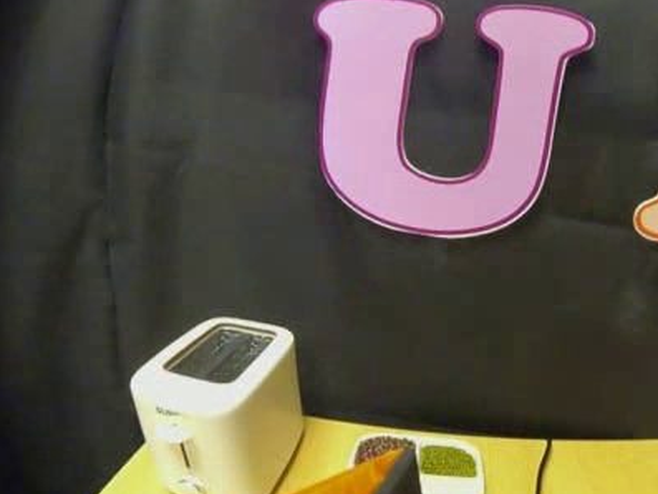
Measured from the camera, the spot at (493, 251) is 0.562 m away.
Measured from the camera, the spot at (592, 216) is 0.518 m away.
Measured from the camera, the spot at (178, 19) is 0.620 m away.
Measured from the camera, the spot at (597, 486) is 0.505 m away.
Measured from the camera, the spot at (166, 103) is 0.640 m away.
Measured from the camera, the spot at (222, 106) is 0.619 m away.
